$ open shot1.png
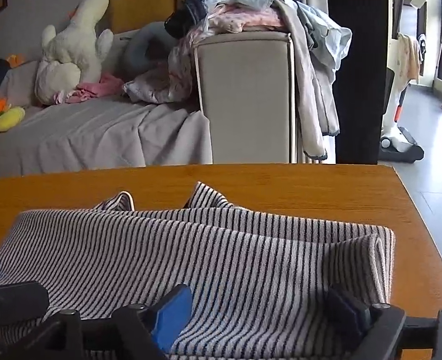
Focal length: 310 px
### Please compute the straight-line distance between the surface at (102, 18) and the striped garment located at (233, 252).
About 1711 millimetres.

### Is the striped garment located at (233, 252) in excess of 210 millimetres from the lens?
No.

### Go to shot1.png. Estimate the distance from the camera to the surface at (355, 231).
About 149 millimetres.

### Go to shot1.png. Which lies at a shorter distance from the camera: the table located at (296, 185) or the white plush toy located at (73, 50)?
The table.

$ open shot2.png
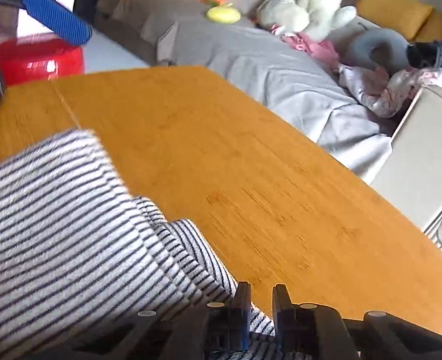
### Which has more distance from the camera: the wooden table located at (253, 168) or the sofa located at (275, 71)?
The sofa.

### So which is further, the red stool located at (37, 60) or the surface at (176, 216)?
The red stool located at (37, 60).

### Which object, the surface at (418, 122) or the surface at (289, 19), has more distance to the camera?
The surface at (289, 19).

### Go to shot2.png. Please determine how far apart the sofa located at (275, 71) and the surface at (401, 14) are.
About 863 millimetres.

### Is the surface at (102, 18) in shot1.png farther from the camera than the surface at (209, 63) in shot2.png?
Yes.

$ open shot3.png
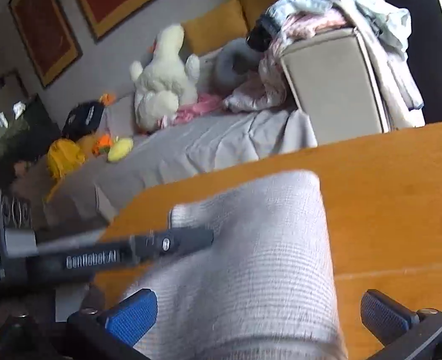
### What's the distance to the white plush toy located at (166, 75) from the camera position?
About 1630 millimetres.

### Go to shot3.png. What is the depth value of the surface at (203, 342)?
About 148 millimetres.

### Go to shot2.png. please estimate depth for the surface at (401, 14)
About 1218 millimetres.

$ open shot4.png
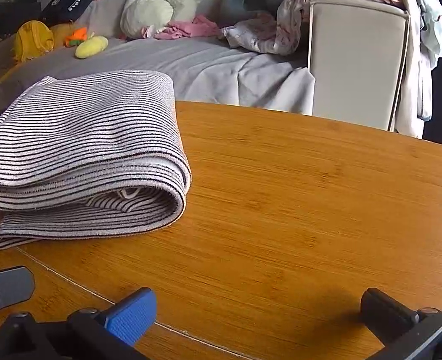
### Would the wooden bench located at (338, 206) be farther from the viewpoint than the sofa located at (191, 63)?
No.

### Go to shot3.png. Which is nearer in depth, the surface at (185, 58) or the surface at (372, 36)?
The surface at (372, 36).

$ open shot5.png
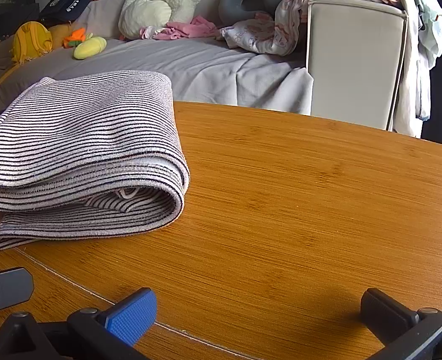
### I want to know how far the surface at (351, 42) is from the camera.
About 661 millimetres.

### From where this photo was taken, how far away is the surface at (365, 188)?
About 222 millimetres.

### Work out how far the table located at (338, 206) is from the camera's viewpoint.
About 207 millimetres.

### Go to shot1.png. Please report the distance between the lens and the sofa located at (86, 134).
About 928 millimetres.

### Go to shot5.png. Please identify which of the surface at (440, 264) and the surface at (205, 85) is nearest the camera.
The surface at (440, 264).

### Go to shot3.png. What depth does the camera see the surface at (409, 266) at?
About 200 millimetres.

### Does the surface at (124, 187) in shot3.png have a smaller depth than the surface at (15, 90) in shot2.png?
No.

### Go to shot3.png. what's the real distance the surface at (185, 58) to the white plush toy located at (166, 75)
About 207 millimetres.

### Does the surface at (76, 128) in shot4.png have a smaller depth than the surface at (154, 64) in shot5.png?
Yes.

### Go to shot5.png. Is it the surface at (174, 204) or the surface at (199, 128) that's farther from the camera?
The surface at (199, 128).

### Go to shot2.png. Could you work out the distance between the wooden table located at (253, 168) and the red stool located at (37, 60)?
About 520 millimetres.

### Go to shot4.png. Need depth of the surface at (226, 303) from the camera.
About 153 millimetres.

